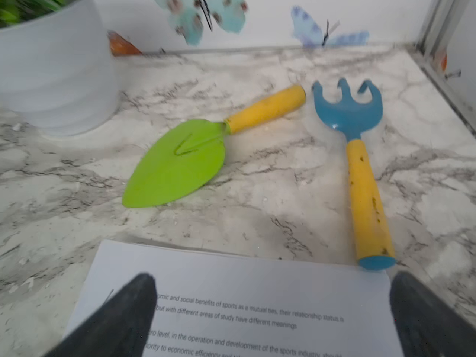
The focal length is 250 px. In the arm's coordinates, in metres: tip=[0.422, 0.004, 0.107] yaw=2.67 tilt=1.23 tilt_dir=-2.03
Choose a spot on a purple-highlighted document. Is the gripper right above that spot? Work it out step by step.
Purple-highlighted document: pixel (235, 308)
Where the gripper would land: (269, 333)
Gap right in the picture ≈ -0.022 m
Gap up in the picture ≈ 0.012 m
Picture right, in the arm's axes = (cos(yaw), sin(yaw)) = (cos(2.67), sin(2.67)) = (-0.891, 0.454)
Picture up, in the arm's axes = (-sin(yaw), cos(yaw)) = (-0.454, -0.891)
Move = gap right × picture right + gap up × picture up = -0.022 × (-0.891, 0.454) + 0.012 × (-0.454, -0.891) = (0.014, -0.021) m
Goal = tip + move = (0.422, 0.004) + (0.014, -0.021) = (0.436, -0.017) m
Distance to move = √(0.014² + (-0.021)²) = 0.025 m
Lined up (within 0.02 m)? 0.025 ≥ 0.02, so no
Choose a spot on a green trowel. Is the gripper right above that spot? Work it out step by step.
Green trowel: pixel (178, 161)
Where the gripper would land: (269, 333)
Gap right in the picture ≈ -0.079 m
Gap up in the picture ≈ 0.111 m
Picture right, in the arm's axes = (cos(yaw), sin(yaw)) = (cos(2.67), sin(2.67)) = (-0.891, 0.454)
Picture up, in the arm's axes = (-sin(yaw), cos(yaw)) = (-0.454, -0.891)
Move = gap right × picture right + gap up × picture up = -0.079 × (-0.891, 0.454) + 0.111 × (-0.454, -0.891) = (0.020, -0.135) m
Goal = tip + move = (0.422, 0.004) + (0.020, -0.135) = (0.442, -0.131) m
Distance to move = √(0.020² + (-0.135)²) = 0.136 m
Lined up (within 0.02 m)? 0.136 ≥ 0.02, so no
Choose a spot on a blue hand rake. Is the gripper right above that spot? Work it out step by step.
Blue hand rake: pixel (359, 161)
Where the gripper would land: (269, 333)
Gap right in the picture ≈ 0.076 m
Gap up in the picture ≈ 0.107 m
Picture right, in the arm's axes = (cos(yaw), sin(yaw)) = (cos(2.67), sin(2.67)) = (-0.891, 0.454)
Picture up, in the arm's axes = (-sin(yaw), cos(yaw)) = (-0.454, -0.891)
Move = gap right × picture right + gap up × picture up = 0.076 × (-0.891, 0.454) + 0.107 × (-0.454, -0.891) = (-0.116, -0.061) m
Goal = tip + move = (0.422, 0.004) + (-0.116, -0.061) = (0.306, -0.057) m
Distance to move = √((-0.116)² + (-0.061)²) = 0.131 m
Lined up (within 0.02 m)? 0.131 ≥ 0.02, so no
